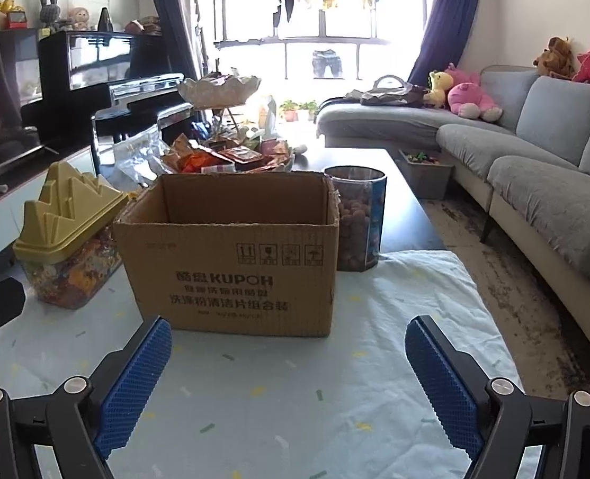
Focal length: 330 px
Would you say point (410, 387) or point (384, 458) is farther from the camera? Answer in JSON.
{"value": "point (410, 387)"}
What is the depth value of point (53, 326)? Give it in cm. A rough figure will do. Answer in JSON.
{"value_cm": 35}
Find the distance between point (251, 360) and the camera. Give it in cm. A rough figure will do. Answer in JSON.
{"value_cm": 34}
Tell me if point (540, 94) is beyond 300 cm from the camera. Answer in JSON.
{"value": false}
Of the two, point (306, 18) and point (390, 21), which is closest to the camera? Answer in JSON.
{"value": "point (390, 21)"}
